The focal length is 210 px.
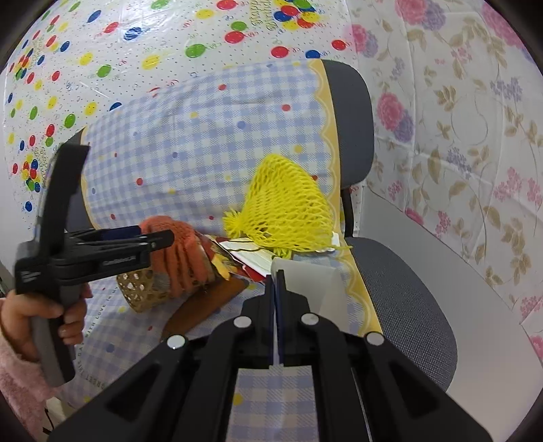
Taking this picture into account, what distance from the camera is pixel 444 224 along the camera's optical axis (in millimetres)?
365

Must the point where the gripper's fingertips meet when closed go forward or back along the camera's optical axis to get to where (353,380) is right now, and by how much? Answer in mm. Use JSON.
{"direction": "back", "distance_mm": 83}

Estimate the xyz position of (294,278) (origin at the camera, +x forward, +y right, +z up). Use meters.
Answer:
(0.137, 0.016, -0.033)

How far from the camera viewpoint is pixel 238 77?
312 mm

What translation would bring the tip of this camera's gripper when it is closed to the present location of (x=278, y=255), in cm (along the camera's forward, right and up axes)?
(20.2, 1.2, -0.5)

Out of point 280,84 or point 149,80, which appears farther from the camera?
point 149,80

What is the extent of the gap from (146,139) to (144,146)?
0.013 meters

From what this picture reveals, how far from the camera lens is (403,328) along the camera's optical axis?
0.192 meters

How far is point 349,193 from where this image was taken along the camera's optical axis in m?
0.387

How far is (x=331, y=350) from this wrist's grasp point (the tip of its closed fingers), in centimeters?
7.2

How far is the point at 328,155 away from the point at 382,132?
1.026ft

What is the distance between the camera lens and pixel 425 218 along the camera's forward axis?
0.425 metres

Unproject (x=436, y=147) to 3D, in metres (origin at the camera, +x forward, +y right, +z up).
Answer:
(0.330, 0.371, 0.184)

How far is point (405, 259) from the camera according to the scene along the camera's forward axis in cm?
53.0

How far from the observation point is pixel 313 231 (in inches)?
10.69

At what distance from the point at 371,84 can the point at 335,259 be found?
52.9 centimetres

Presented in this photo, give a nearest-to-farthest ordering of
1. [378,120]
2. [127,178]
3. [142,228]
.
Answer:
[142,228], [127,178], [378,120]

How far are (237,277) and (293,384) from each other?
0.543 feet

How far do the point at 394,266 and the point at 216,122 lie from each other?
0.383m

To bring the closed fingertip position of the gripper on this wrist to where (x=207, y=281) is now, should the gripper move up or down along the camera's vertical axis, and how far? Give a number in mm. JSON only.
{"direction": "down", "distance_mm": 34}

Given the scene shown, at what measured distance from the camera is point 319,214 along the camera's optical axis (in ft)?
0.866

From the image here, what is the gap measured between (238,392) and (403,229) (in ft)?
1.884

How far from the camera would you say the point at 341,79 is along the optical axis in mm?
299

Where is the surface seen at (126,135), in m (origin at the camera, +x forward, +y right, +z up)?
(0.316, -0.290, 0.189)

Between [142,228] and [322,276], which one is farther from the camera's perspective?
[142,228]

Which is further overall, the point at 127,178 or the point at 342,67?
the point at 127,178

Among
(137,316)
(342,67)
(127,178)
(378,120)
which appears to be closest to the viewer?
(137,316)
